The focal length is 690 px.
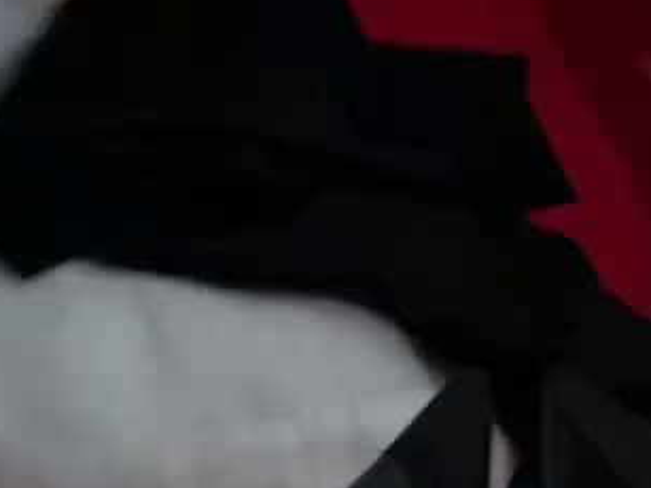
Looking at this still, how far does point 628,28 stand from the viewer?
17.91 inches

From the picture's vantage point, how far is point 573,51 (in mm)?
498

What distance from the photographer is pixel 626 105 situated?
0.467 meters

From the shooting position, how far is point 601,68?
1.571 feet

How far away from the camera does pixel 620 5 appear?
1.498 ft

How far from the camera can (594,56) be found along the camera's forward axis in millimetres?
482

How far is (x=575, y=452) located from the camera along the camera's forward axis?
80 millimetres

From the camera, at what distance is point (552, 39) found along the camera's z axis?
1.679ft

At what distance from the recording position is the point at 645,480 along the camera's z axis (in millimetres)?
63
